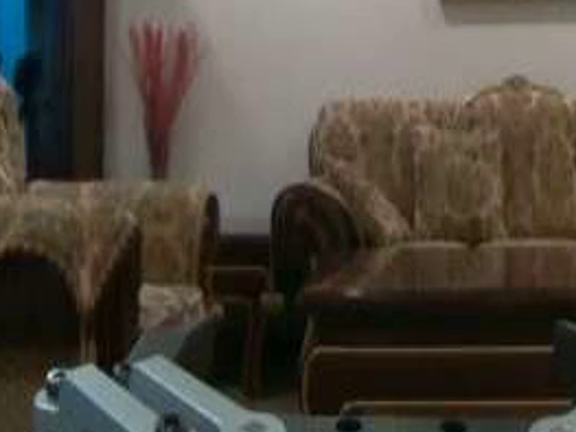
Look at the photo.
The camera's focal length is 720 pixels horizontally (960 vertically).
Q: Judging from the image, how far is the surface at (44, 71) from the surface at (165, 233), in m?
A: 1.58 m
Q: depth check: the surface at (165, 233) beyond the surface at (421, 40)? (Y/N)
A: N
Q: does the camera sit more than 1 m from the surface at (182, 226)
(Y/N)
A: Y
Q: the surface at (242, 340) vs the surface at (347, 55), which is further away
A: the surface at (347, 55)
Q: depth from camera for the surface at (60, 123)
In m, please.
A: 3.53 m
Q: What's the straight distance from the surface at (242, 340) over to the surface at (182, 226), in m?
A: 0.68 m
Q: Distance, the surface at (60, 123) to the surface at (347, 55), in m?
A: 1.45 m
